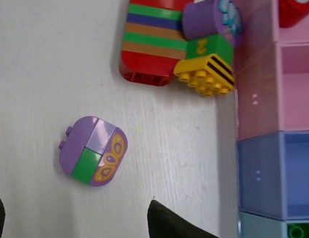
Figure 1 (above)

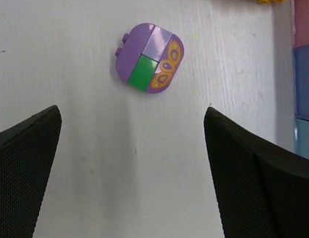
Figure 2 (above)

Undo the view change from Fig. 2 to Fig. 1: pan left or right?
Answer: left
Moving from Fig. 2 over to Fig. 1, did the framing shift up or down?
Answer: up
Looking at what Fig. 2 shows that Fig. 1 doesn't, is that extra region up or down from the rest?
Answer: down
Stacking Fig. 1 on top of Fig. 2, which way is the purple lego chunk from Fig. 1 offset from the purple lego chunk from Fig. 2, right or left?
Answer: left
